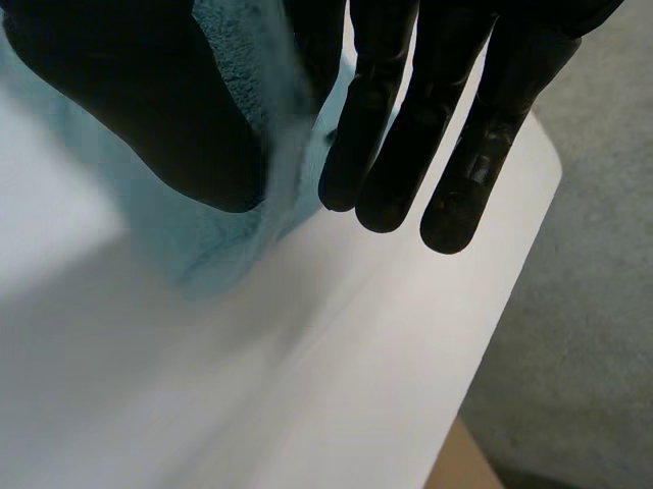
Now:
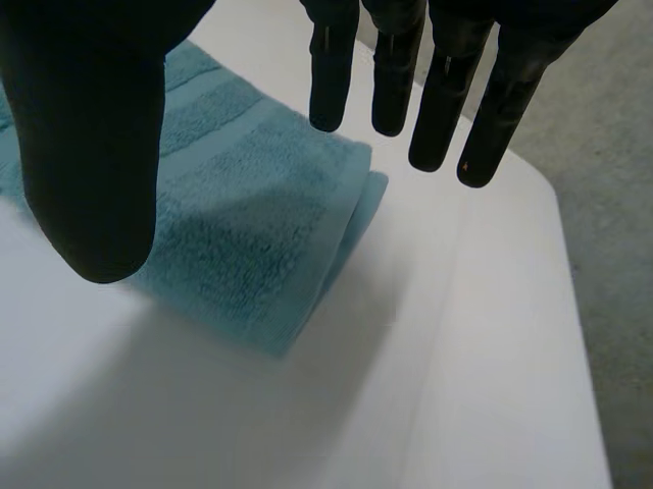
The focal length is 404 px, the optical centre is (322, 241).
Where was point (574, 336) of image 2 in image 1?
[504, 289]
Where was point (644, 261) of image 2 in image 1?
[613, 260]
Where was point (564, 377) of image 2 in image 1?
[479, 310]
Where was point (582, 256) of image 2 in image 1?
[564, 239]
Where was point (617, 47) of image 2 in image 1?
out of view
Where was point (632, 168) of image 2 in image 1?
[638, 177]
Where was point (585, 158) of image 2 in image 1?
[602, 155]
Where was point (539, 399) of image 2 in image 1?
[450, 315]
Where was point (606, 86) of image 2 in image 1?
[650, 94]
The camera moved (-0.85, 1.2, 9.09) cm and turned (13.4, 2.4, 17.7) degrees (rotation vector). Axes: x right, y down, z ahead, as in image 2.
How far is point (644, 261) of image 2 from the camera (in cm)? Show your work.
Match in image 1: (613, 260)
Lens distortion: small
Corrected for the turn = (613, 260) rotated by (-13.4, -2.4, -17.7) degrees = (598, 267)
Shift in x = 598 - 644 = -46 px
Pixels from centre = 598 - 322 = 276 px
Depth = (focal length * move right - pixels from centre * move ahead) / shift = (404 * (-0.85) - 276 * 9.09) / (-46) = (-343.4 - 2508.84) / (-46) = -2852.24 / (-46) = 62.0 cm
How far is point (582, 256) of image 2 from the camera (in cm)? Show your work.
Match in image 1: (564, 239)
Lens distortion: small
Corrected for the turn = (564, 239) rotated by (-13.4, -2.4, -17.7) degrees = (545, 262)
Shift in x = 545 - 582 = -37 px
Pixels from centre = 545 - 322 = 223 px
Depth = (focal length * move right - pixels from centre * move ahead) / shift = (404 * (-0.85) - 223 * 9.09) / (-37) = (-343.4 - 2027.07) / (-37) = -2370.47 / (-37) = 64.1 cm
